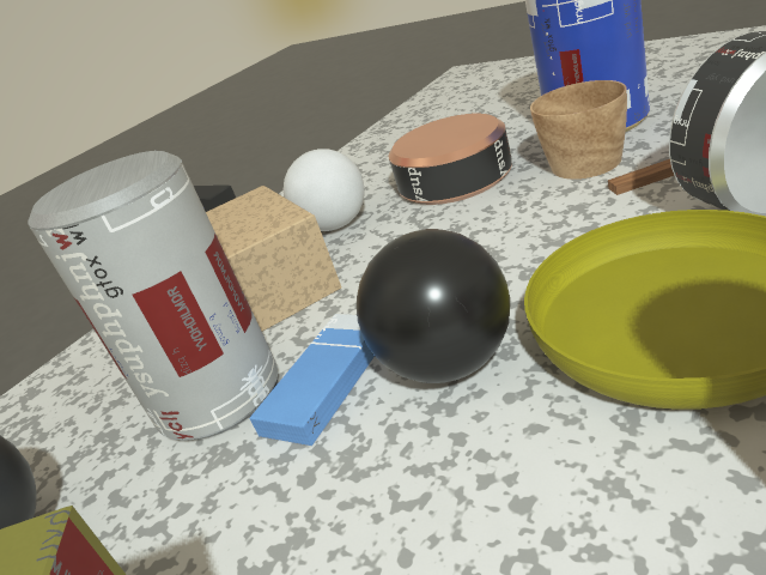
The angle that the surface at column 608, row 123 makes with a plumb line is 7°.
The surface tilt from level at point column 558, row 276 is 70°.
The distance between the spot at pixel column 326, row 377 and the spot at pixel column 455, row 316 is 7.7 centimeters.
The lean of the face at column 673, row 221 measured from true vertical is 5°.
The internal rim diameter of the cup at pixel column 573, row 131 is 5.7 centimeters.
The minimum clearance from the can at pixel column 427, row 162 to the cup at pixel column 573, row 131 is 2.2 centimeters.
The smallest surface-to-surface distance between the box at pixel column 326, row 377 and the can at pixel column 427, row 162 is 14.0 centimeters.
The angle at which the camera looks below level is 29°.
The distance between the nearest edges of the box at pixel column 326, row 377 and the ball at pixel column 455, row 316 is 1.3 centimeters.
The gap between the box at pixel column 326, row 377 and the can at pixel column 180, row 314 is 0.9 centimeters.
